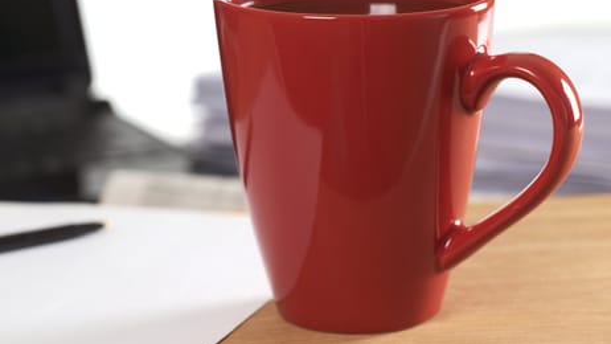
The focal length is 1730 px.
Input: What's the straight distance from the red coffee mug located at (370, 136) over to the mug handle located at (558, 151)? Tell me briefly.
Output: It's about 58 millimeters.
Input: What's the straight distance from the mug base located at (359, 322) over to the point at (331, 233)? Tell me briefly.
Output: It's about 32 millimeters.
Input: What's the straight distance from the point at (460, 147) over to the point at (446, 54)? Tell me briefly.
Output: It's about 35 millimeters.
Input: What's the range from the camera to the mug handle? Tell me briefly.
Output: I'd say 533 millimeters.
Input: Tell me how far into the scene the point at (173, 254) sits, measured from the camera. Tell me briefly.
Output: Somewhere near 647 millimeters.
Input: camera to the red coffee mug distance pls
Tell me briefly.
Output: 540 millimeters or so.
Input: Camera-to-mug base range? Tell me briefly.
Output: Roughly 565 millimeters.
